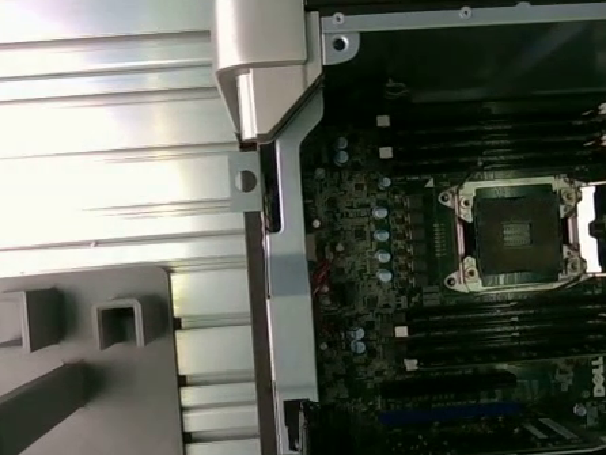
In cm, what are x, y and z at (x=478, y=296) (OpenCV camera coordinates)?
(11.7, 4.6, 35.8)

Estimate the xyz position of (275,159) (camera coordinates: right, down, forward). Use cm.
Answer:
(-1.1, -2.8, 22.2)

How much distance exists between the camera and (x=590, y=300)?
359 millimetres

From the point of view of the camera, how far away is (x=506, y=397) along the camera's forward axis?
35.7 centimetres

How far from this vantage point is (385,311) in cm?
35.5

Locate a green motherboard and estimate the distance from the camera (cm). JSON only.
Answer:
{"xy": [355, 251], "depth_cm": 35.6}

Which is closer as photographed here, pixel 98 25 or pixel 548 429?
pixel 548 429

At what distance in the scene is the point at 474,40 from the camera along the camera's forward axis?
0.235 m

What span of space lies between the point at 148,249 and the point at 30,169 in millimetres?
99

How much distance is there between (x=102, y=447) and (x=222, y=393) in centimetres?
8.9

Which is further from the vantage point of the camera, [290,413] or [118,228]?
[118,228]

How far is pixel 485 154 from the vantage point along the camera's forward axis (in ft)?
1.186

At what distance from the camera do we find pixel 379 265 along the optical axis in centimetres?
35.6

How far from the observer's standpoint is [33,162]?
370 mm

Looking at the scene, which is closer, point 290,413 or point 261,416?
point 290,413

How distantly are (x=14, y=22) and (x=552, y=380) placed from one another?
0.443m

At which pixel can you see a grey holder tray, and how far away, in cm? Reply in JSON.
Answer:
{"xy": [122, 389], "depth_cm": 36.1}

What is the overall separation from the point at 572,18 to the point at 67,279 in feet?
1.077

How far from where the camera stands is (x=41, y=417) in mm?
292
